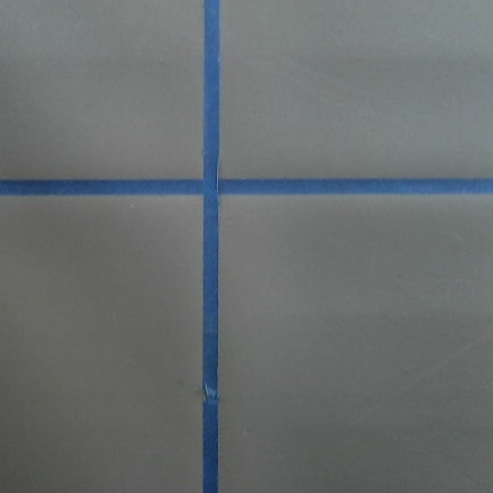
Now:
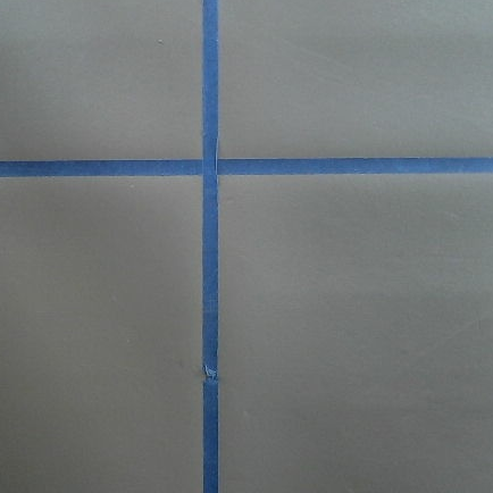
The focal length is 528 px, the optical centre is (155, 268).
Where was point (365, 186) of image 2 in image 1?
[367, 207]
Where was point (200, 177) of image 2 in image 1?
[201, 197]
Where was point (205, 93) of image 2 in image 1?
[206, 112]
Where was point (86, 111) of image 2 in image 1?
[86, 130]
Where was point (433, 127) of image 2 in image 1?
[436, 148]
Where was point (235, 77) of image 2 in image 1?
[237, 96]
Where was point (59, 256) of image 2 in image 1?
[59, 275]
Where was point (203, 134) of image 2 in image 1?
[204, 154]
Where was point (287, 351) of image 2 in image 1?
[288, 372]
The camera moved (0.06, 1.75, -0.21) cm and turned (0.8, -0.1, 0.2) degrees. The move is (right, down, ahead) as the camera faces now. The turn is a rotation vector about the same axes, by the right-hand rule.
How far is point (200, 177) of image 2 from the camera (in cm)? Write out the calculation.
Match in image 1: (201, 197)
Lens distortion: small
Without the rotation = (201, 197) rotated by (-0.8, 0.1, -0.2) degrees = (202, 204)
Disparity in y = 204 − 177 = 27 px
Pixels from centre = 204 − 268 = -64 px
Depth = (focal length × move down − pixels from centre × move ahead) / disparity = (528 × 1.75 − (-64) × (-0.21)) / 27 = (924 − 13.44) / 27 = 910.56 / 27 = 33.7 cm
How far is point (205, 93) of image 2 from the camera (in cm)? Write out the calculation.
Match in image 1: (206, 112)
Lens distortion: small
Without the rotation = (206, 112) rotated by (-0.8, 0.1, -0.2) degrees = (206, 120)
Disparity in y = 120 − 93 = 27 px
Pixels from centre = 120 − 268 = -148 px
Depth = (focal length × move down − pixels from centre × move ahead) / disparity = (528 × 1.75 − (-148) × (-0.21)) / 27 = (924 − 31.08) / 27 = 892.92 / 27 = 33.1 cm
